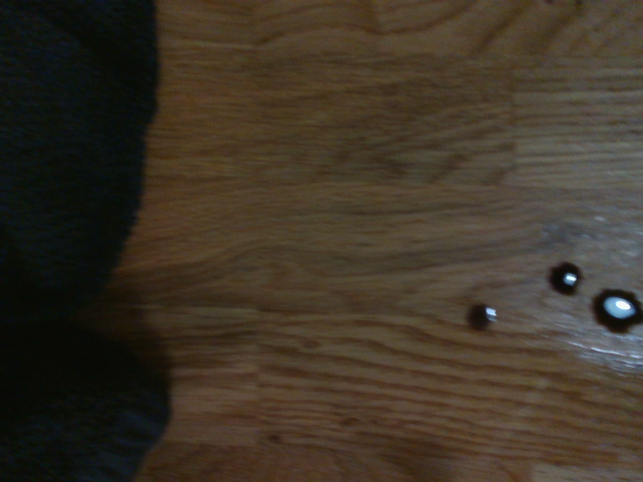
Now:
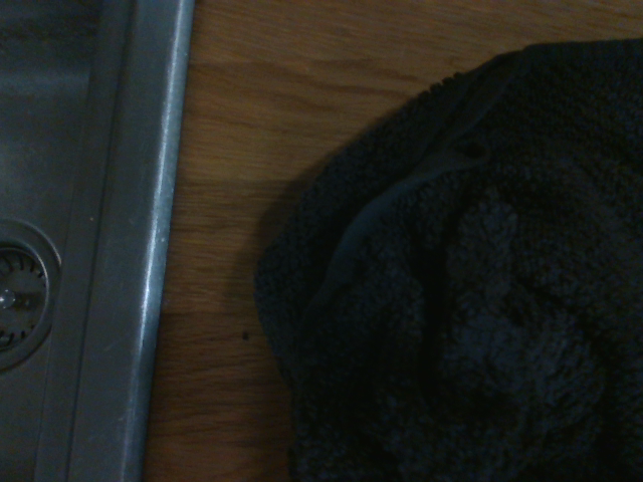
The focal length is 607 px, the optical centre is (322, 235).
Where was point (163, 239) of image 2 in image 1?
out of view
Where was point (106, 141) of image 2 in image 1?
out of view
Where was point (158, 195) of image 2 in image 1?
out of view
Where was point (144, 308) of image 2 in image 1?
out of view
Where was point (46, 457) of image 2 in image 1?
out of view
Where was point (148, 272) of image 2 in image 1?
out of view
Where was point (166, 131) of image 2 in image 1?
out of view
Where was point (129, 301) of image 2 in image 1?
out of view
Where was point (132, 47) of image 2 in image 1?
out of view
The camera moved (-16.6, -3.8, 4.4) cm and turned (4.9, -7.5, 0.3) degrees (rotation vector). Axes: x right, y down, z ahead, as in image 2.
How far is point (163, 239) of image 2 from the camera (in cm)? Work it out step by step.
Match in image 1: out of view, so can't triangulate
Estimated depth ~ 23.8 cm
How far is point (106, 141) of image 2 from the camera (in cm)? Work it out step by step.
Match in image 1: out of view, so can't triangulate
Estimated depth ~ 24.3 cm
